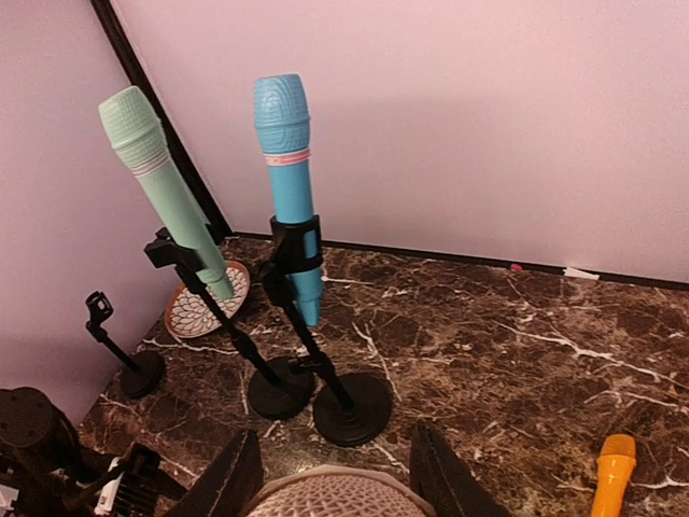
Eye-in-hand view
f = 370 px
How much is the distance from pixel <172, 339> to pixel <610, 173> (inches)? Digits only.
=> 33
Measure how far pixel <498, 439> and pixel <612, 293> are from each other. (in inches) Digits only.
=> 12
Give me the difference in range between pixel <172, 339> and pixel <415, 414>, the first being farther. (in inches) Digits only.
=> 10
